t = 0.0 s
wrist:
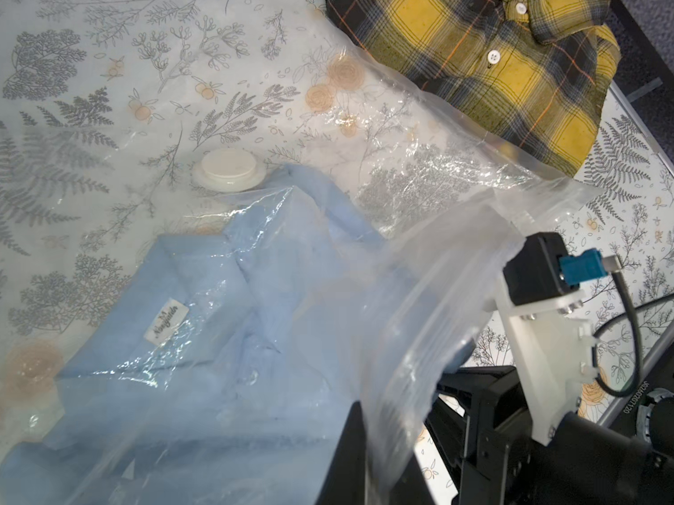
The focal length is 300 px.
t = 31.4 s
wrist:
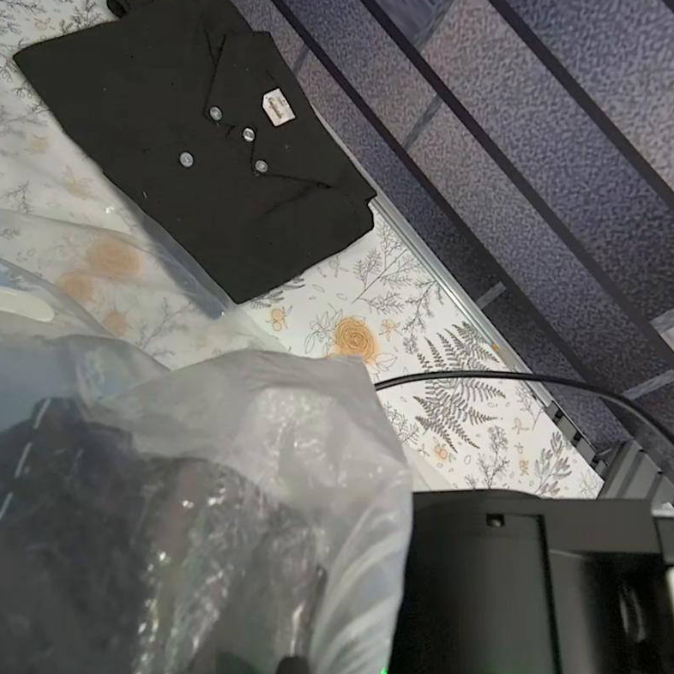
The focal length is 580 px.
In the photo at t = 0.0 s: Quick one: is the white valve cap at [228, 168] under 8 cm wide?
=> yes
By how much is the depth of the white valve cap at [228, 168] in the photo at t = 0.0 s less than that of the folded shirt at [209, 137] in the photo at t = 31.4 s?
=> 26.8 cm
